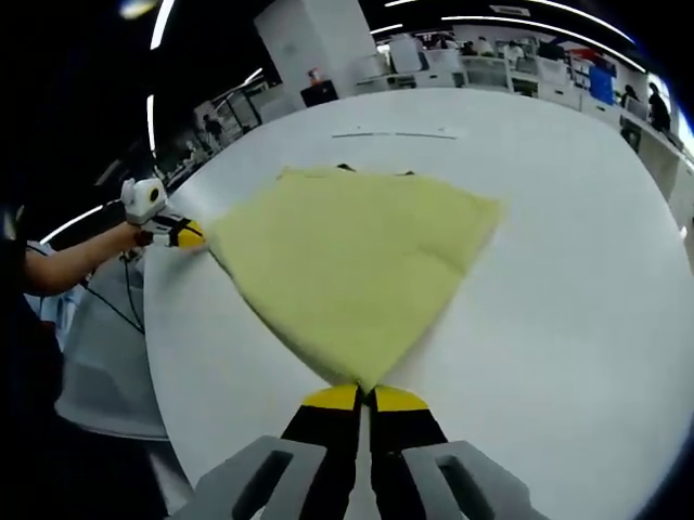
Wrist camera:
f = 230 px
Depth check: which is nearer the camera, the strip at (411, 134) or the garment at (352, 260)?
[A] the garment [B] the strip
A
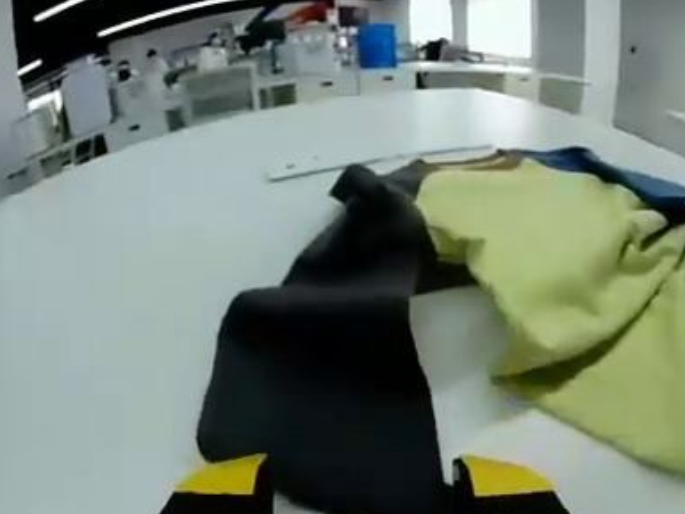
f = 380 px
Depth check: which is nearer the camera, pixel (461, 33) or the shirt at (562, 263)?
[A] pixel (461, 33) [B] the shirt at (562, 263)
B
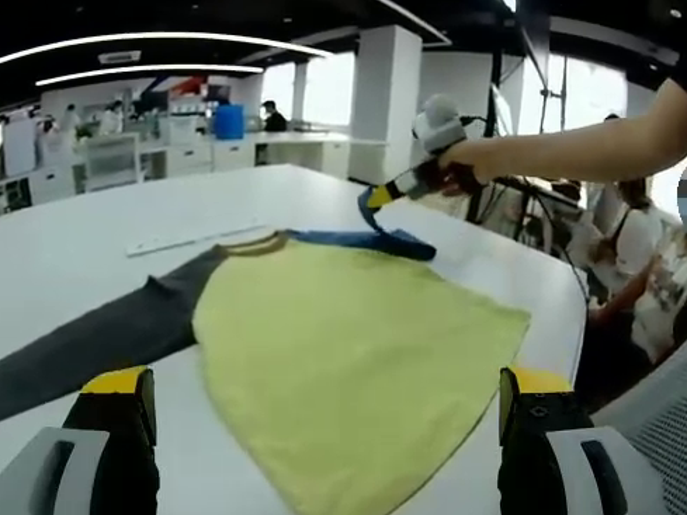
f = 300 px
Depth check: which is nearer the camera, pixel (496, 66) or pixel (235, 143)?
[A] pixel (496, 66) [B] pixel (235, 143)
A
